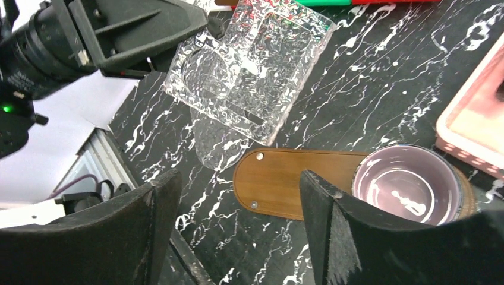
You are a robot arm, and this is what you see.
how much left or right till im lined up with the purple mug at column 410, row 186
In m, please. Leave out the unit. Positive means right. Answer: +0.19
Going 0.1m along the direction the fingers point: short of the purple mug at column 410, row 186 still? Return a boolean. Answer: False
